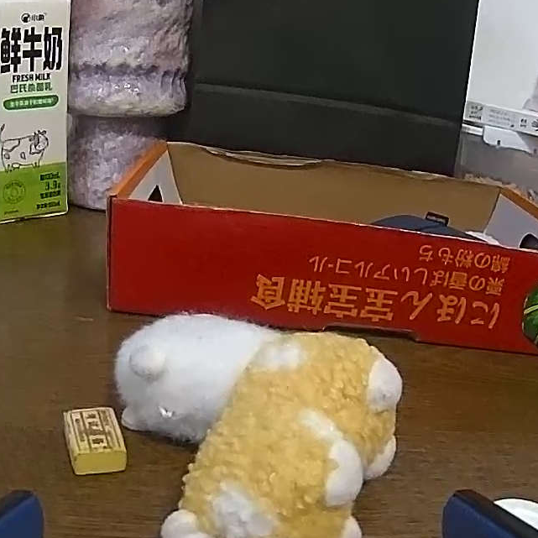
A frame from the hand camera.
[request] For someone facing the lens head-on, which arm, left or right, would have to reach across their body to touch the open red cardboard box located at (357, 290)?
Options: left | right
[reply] right
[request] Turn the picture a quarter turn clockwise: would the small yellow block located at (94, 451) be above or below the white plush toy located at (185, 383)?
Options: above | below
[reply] above
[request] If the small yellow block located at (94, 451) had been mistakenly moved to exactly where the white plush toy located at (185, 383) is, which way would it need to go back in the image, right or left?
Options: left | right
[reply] left
